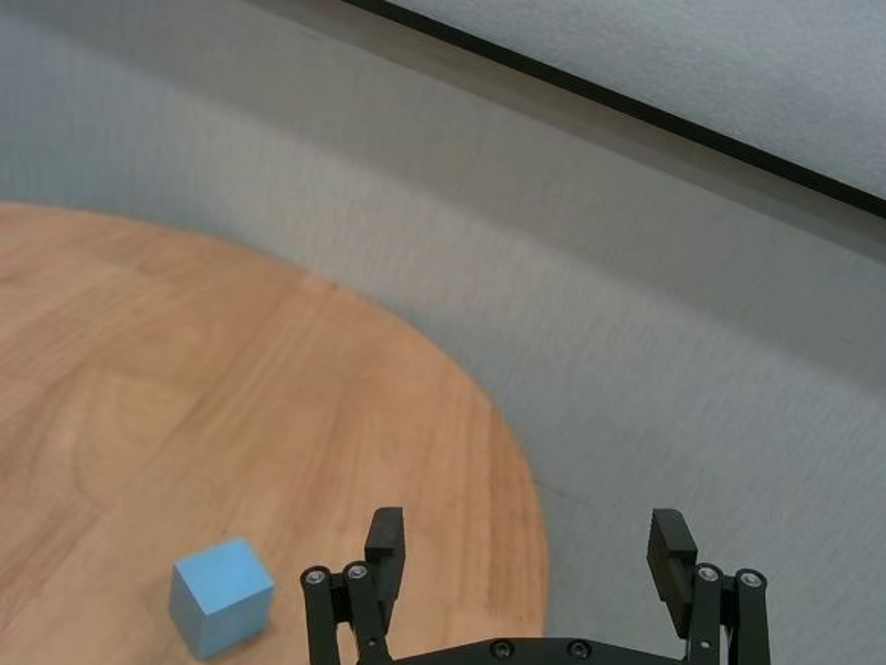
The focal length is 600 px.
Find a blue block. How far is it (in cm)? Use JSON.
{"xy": [221, 587], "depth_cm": 24.3}
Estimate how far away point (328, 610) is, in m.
0.131
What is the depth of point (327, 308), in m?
0.540
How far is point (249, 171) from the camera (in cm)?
57.2
